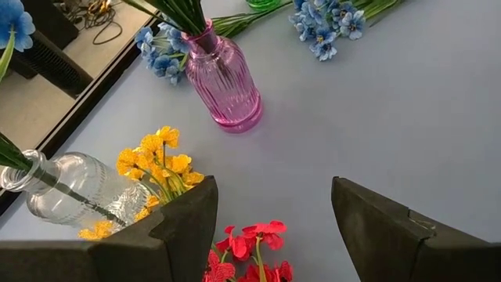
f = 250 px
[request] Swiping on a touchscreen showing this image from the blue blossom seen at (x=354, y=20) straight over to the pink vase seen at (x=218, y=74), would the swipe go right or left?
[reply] Left
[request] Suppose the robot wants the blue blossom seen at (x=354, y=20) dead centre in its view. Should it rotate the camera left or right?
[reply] Right
